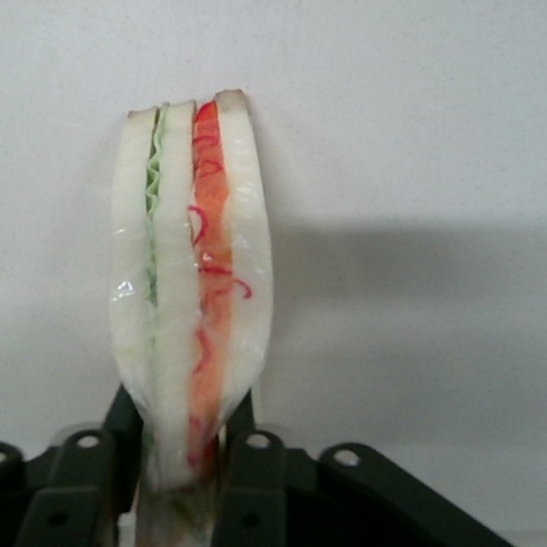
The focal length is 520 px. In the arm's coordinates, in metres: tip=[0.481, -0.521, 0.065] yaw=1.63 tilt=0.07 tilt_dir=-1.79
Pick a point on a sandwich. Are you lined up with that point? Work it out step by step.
Sandwich: pixel (191, 293)
Spot straight below the gripper: (189, 399)
Error right in the picture ≈ 0.004 m
Error up in the picture ≈ 0.039 m
Picture right, in the arm's axes = (cos(yaw), sin(yaw)) = (cos(1.63), sin(1.63)) = (-0.059, 0.998)
Picture up, in the arm's axes = (-sin(yaw), cos(yaw)) = (-0.998, -0.059)
Move = error right × picture right + error up × picture up = 0.004 × (-0.059, 0.998) + 0.039 × (-0.998, -0.059) = (-0.039, 0.002) m
Target = tip + move = (0.481, -0.521) + (-0.039, 0.002) = (0.442, -0.519) m
Distance to move = √((-0.039)² + 0.002²) = 0.039 m
Lined up (within 0.02 m)? 0.039 ≥ 0.02, so no
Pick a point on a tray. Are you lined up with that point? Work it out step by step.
Tray: pixel (467, 105)
Spot straight below the gripper: (189, 399)
Error right in the picture ≈ 0.102 m
Error up in the picture ≈ 0.094 m
Picture right, in the arm's axes = (cos(yaw), sin(yaw)) = (cos(1.63), sin(1.63)) = (-0.059, 0.998)
Picture up, in the arm's axes = (-sin(yaw), cos(yaw)) = (-0.998, -0.059)
Move = error right × picture right + error up × picture up = 0.102 × (-0.059, 0.998) + 0.094 × (-0.998, -0.059) = (-0.100, 0.096) m
Target = tip + move = (0.481, -0.521) + (-0.100, 0.096) = (0.381, -0.425) m
Distance to move = √((-0.100)² + 0.096²) = 0.139 m
Lined up (within 0.02 m)? 0.139 ≥ 0.02, so no
